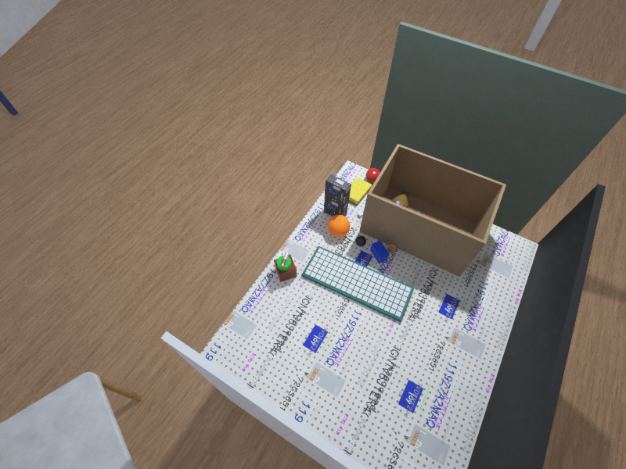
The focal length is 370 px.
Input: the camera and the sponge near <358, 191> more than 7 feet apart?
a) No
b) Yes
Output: a) No
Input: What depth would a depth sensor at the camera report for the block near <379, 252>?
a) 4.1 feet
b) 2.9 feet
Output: a) 4.1 feet
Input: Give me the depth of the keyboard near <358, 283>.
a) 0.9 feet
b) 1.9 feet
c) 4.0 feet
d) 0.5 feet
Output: c) 4.0 feet
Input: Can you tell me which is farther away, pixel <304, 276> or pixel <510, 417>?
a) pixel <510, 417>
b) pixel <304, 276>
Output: b) pixel <304, 276>
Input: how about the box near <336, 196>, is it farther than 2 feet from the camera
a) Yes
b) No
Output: a) Yes
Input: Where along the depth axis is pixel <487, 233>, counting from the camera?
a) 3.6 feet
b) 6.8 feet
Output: a) 3.6 feet
